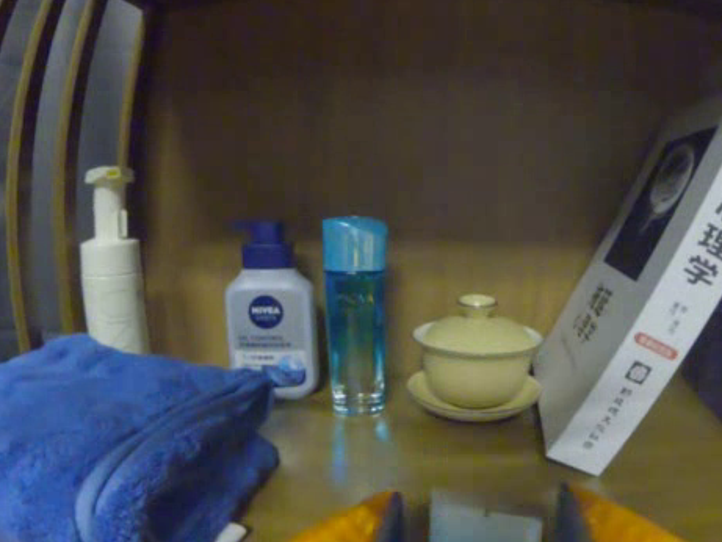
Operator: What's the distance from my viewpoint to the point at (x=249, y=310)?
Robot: Close to 33.4 cm.
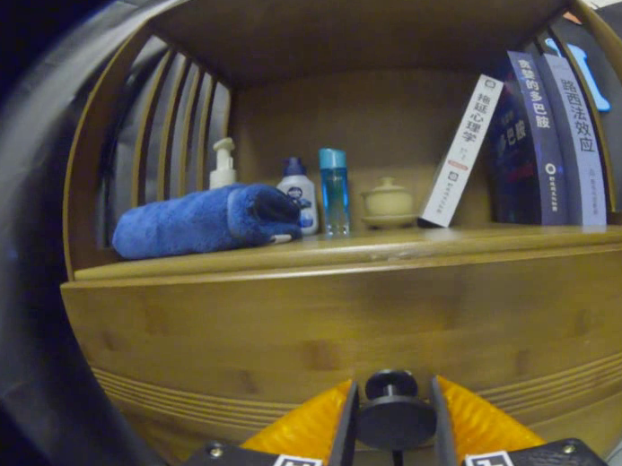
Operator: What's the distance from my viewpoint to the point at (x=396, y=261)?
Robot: Close to 15.2 cm.
